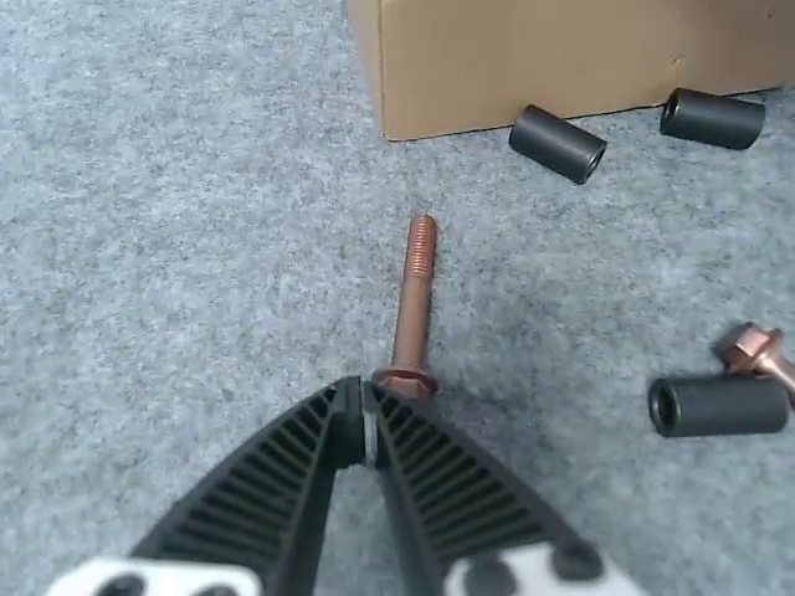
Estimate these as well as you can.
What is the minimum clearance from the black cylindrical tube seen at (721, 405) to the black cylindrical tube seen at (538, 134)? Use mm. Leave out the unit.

83

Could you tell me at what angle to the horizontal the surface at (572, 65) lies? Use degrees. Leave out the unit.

88

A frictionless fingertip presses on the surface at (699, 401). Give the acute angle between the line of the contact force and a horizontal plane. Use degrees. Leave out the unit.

87

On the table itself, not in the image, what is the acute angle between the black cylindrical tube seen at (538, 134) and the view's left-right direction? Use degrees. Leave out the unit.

37

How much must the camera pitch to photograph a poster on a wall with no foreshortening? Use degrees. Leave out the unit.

62

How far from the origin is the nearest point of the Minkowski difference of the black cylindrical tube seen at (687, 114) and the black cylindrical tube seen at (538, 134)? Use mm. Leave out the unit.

37

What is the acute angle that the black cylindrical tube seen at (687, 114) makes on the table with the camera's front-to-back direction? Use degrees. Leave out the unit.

74

